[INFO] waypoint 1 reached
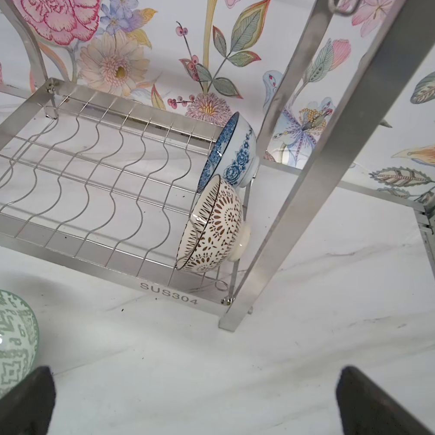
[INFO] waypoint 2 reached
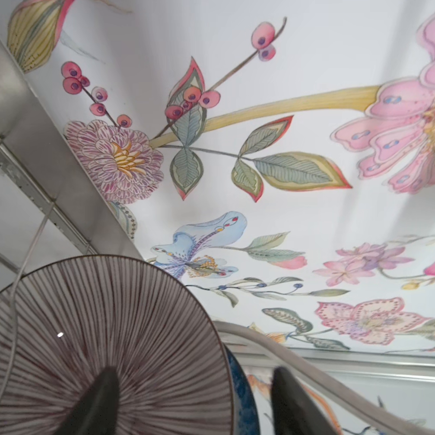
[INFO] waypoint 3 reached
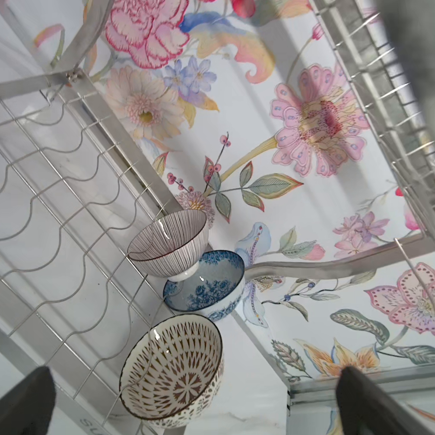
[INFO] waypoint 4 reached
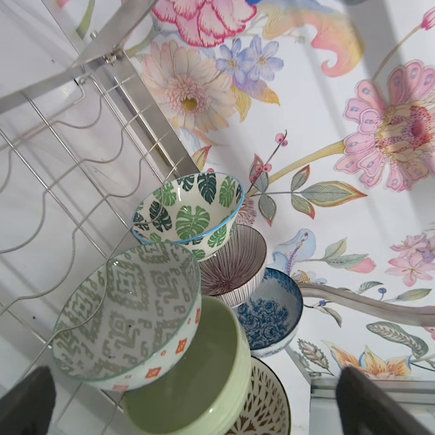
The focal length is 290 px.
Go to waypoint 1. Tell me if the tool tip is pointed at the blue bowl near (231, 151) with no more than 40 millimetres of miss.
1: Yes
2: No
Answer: 2
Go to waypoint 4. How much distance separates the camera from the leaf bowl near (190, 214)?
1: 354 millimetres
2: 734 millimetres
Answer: 1
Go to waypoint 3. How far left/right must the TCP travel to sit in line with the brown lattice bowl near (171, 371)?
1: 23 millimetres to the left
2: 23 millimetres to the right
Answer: 1
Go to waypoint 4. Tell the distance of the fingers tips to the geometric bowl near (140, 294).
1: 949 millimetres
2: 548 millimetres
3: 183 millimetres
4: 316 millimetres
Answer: 3
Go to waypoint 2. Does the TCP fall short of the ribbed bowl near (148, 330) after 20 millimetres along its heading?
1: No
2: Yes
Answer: 2
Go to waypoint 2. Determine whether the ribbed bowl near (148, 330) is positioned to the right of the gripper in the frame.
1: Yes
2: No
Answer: 2
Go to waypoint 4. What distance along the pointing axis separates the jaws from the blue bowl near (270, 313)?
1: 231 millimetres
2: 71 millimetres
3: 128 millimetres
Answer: 1
